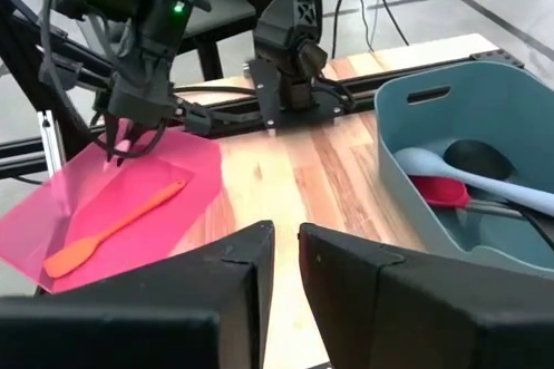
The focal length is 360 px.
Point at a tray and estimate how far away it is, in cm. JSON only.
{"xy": [112, 201], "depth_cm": 51.9}
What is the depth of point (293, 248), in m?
0.434
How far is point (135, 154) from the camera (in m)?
0.464
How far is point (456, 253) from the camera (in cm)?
33.2
